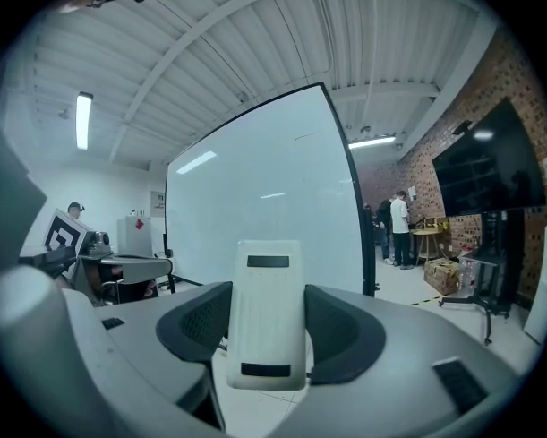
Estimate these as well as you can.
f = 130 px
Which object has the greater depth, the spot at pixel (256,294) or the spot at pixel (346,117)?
the spot at pixel (346,117)
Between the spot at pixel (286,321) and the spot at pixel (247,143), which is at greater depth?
the spot at pixel (247,143)
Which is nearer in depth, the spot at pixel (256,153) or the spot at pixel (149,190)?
the spot at pixel (256,153)
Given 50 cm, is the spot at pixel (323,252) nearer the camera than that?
yes
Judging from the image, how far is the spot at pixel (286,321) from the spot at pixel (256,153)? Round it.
52 cm
